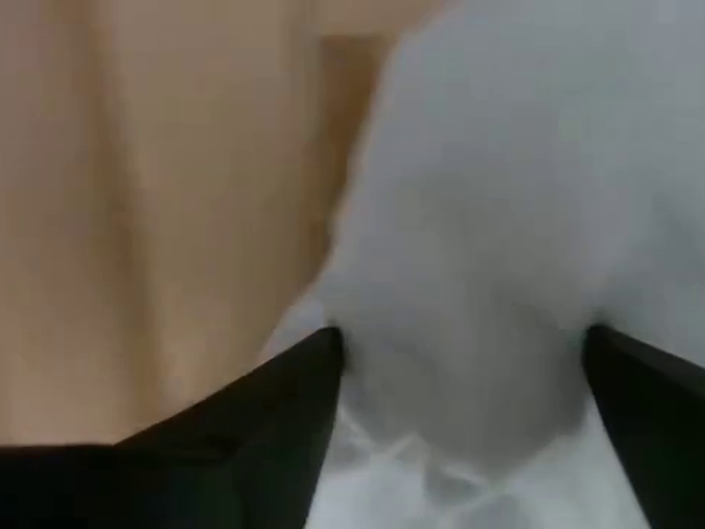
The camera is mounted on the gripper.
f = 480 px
* **left/right shift for the cloth at column 535, row 177:** 1.5 centimeters right
* **planar gripper move to the raised hump at column 461, row 338:** 0.1 centimeters left, then 0.2 centimeters up
* **gripper advance needed to reach the cloth at column 535, row 177:** 0.7 centimeters
* **fingers-to-cloth at column 535, row 177 vertical offset, tool frame:** 3.8 centimeters up
